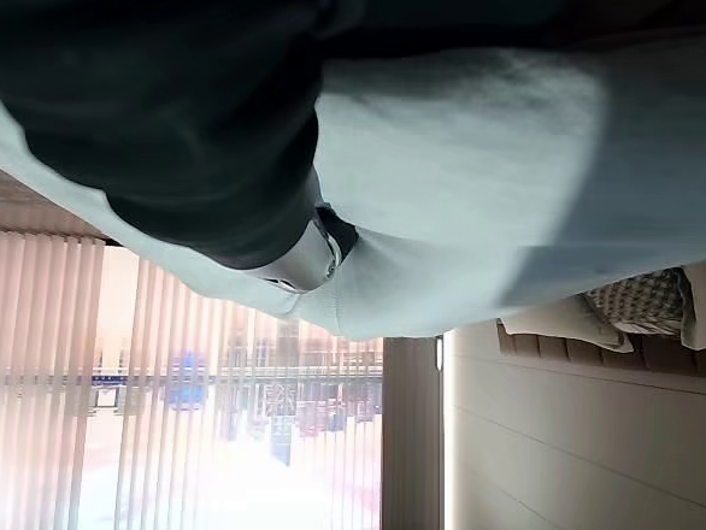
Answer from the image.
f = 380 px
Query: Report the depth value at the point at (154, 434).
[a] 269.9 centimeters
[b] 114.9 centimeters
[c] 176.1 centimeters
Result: c
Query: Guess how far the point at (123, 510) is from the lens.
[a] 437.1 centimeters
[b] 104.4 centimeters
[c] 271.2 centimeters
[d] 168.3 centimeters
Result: d
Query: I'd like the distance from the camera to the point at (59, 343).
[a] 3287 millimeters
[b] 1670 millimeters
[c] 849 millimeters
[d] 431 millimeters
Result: b
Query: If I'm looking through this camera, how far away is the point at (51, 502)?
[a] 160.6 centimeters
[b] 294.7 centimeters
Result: a
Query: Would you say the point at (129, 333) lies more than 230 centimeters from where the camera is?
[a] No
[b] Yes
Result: a
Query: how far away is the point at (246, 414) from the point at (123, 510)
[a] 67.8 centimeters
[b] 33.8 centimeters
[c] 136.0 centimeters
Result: a
